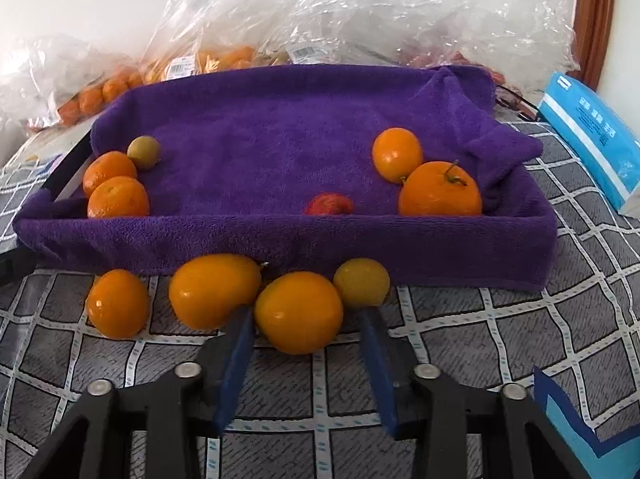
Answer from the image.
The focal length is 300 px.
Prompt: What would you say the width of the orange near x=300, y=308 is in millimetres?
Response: approx. 31 mm

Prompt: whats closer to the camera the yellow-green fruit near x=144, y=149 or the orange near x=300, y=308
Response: the orange

